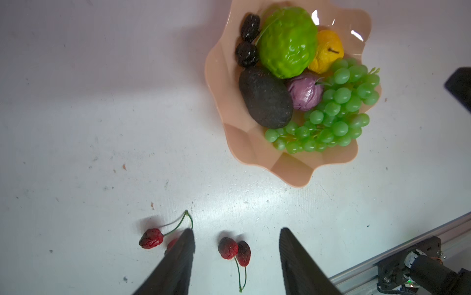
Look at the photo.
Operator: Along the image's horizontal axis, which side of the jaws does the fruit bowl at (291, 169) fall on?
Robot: Right
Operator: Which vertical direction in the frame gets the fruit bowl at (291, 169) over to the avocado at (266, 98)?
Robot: Up
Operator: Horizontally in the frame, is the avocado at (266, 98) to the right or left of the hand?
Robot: Right
